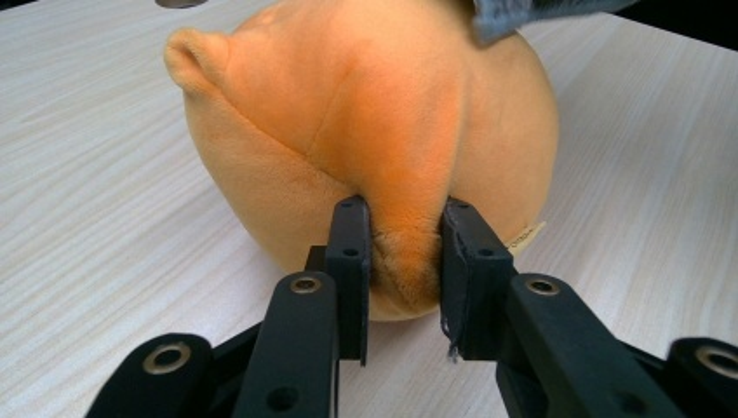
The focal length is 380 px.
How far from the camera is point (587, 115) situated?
0.26 meters

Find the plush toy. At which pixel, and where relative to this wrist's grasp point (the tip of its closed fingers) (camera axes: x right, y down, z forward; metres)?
[404, 253], offset (-0.001, 0.003, -0.020)

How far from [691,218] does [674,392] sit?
193 mm

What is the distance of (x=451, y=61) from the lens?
0.11m

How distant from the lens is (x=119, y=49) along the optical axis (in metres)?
0.29

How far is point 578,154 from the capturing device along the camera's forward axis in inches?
9.04

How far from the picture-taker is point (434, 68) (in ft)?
0.36

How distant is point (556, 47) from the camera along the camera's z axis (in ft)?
1.02

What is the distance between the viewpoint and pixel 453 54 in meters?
0.11

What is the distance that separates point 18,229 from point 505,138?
0.22 m

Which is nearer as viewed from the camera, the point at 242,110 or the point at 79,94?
the point at 242,110

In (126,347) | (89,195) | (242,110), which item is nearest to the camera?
(242,110)

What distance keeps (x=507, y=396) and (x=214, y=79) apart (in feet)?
0.34

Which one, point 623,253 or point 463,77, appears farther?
point 623,253

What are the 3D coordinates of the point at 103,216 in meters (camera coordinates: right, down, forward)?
(-0.133, 0.004, 0.188)

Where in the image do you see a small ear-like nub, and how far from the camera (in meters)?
(192, 54), 0.102 meters

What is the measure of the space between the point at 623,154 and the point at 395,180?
0.677 feet

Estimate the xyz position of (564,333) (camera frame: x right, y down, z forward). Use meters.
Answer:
(0.030, 0.019, 0.058)

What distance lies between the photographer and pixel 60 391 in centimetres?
13.8
